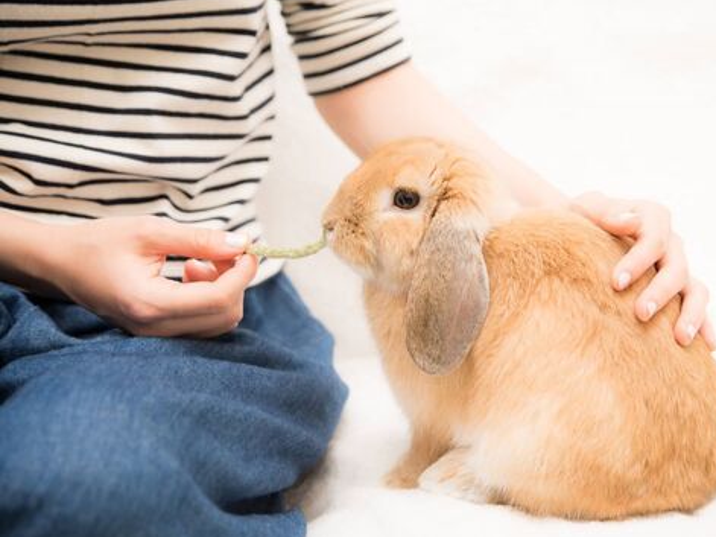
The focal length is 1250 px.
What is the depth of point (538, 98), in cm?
121.2
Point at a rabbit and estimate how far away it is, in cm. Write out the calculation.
Position in the image: (522, 346)
Edges: (348, 175), (692, 510)
Size in the image = √((692 - 348)² + (510 - 175)²) = 480 px
True size ≈ 31.0 cm
Distance = focal length · true size / size in the image = 1250 · 31.0 / 480 = 80.7 cm
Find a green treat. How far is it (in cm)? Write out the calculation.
Position in the image: (288, 251)
Edges: (247, 253), (324, 247)
Size in the image = √((324 - 247)² + (253 - 247)²) = 77 px
True size ≈ 5.2 cm
Distance = focal length · true size / size in the image = 1250 · 5.2 / 77 = 84.4 cm
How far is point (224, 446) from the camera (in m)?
0.77
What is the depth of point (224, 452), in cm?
76.8
